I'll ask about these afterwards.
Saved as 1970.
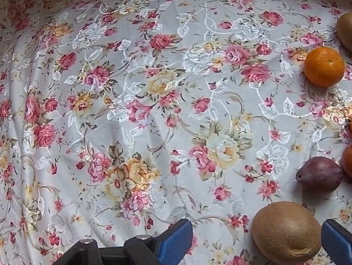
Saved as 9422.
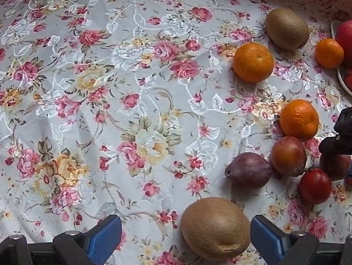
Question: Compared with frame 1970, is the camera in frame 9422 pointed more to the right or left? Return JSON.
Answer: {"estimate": "right"}

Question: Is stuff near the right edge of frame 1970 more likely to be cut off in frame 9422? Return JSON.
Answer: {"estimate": "no"}

